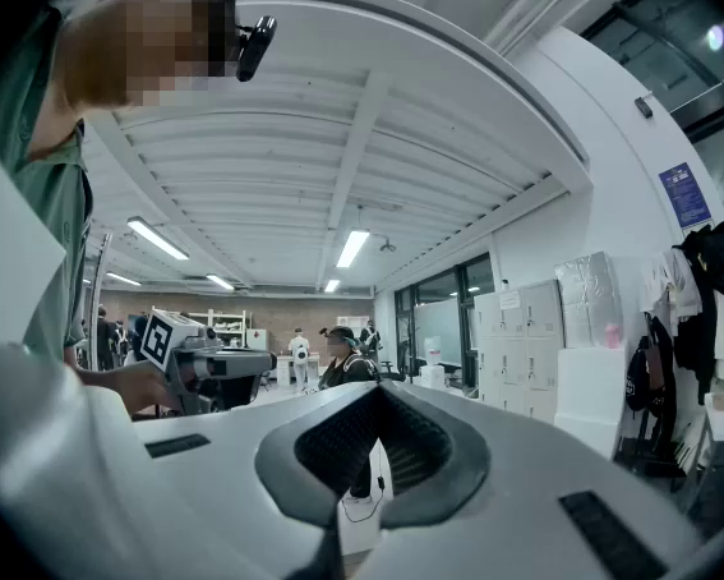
From this vantage point, how far off is point (490, 295)?
A) 2.91 meters B) 1.00 meters C) 0.59 meters D) 1.71 meters
D
Figure out whether point (539, 303) or point (321, 261) is nearer the camera.
A) point (321, 261) B) point (539, 303)
B
Can you tell how far point (446, 212) is from the camera?
A) 2.10 meters B) 4.05 meters C) 7.79 meters
A
If I'm looking through this camera, how far away is point (379, 266)?
A) 4.21 meters B) 9.22 meters
A
How much is the distance from point (490, 295) to point (539, 303)?
A) 0.37 meters B) 0.52 meters
B
